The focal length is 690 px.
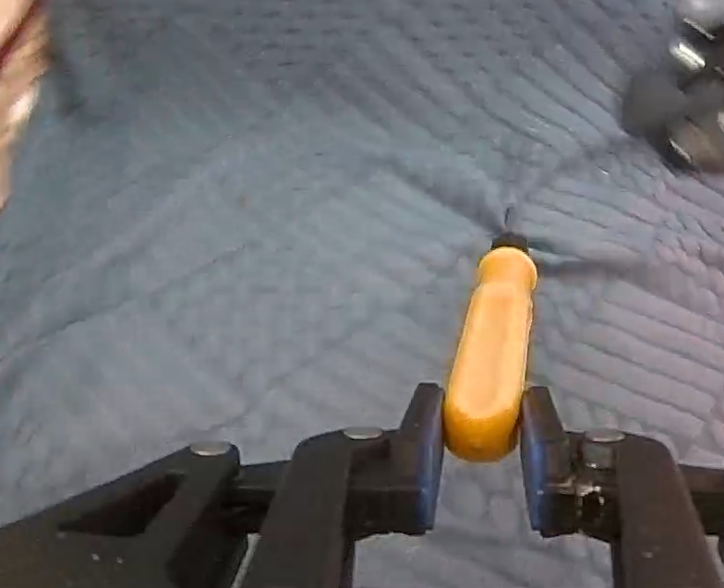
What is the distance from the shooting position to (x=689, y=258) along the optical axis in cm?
28.0

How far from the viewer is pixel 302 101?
31.9 cm

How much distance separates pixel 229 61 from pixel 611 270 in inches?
7.71

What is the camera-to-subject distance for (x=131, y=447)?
0.21 metres

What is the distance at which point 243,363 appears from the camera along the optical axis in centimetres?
23.3

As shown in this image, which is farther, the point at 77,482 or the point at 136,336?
the point at 136,336

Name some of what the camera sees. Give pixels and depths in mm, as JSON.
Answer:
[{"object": "yellow-handled screwdriver", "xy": [490, 355], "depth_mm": 146}]

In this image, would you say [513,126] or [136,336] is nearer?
[136,336]

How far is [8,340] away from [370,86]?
20.0 centimetres

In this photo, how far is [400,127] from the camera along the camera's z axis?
12.55 inches

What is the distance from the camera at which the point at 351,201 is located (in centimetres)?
28.9

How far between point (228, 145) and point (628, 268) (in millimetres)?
182

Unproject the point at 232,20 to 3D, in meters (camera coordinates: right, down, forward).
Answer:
(-0.063, -0.122, 0.294)

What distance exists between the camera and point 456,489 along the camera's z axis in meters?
0.21

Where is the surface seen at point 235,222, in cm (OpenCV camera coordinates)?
(-5.1, -2.8, 27.5)

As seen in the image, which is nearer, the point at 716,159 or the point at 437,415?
the point at 437,415

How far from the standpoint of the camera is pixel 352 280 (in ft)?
0.86

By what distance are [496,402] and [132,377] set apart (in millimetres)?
138
